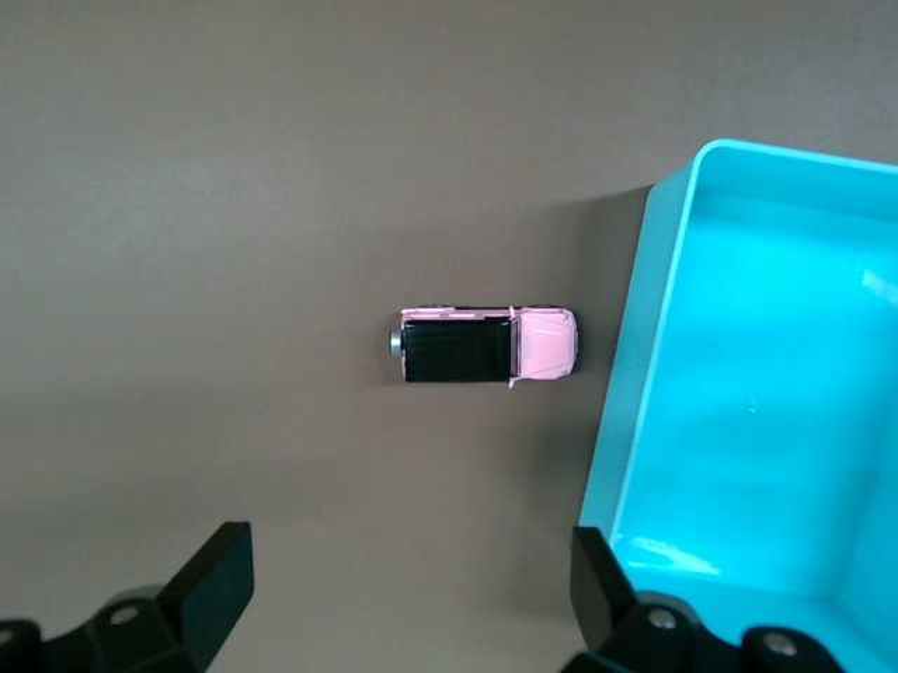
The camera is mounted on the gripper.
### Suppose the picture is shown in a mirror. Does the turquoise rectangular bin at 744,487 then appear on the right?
No.

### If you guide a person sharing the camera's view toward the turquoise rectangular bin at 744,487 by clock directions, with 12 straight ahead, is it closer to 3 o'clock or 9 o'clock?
3 o'clock.

